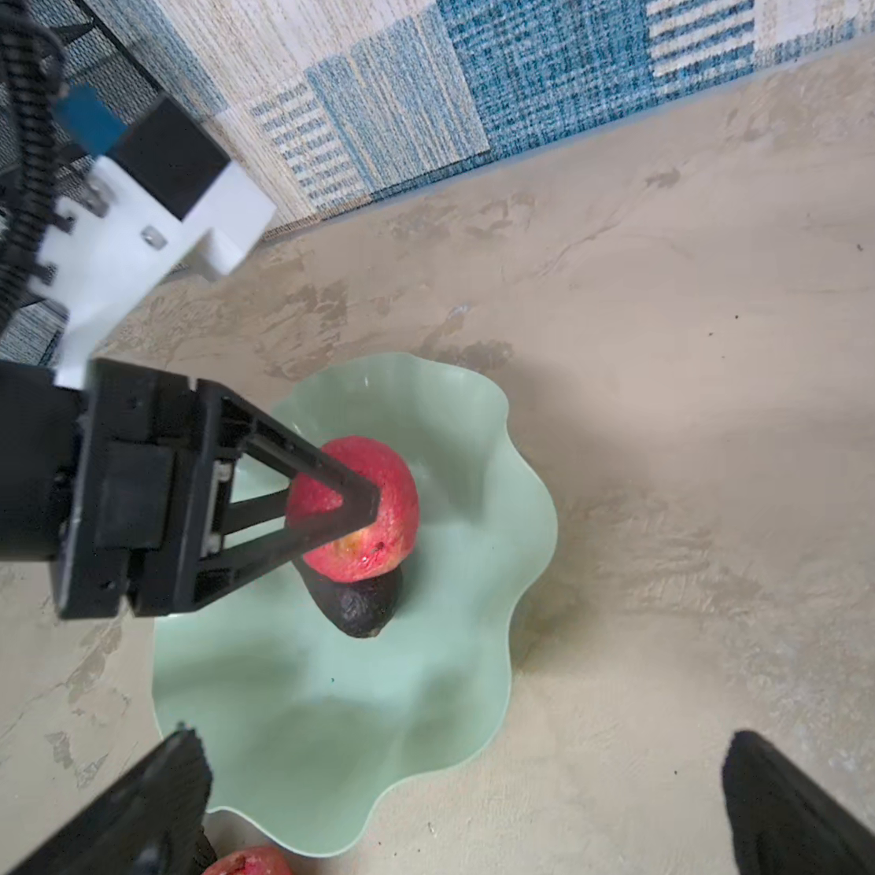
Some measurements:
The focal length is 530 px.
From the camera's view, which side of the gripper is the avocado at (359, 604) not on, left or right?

right

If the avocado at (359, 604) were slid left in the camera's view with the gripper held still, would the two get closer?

no

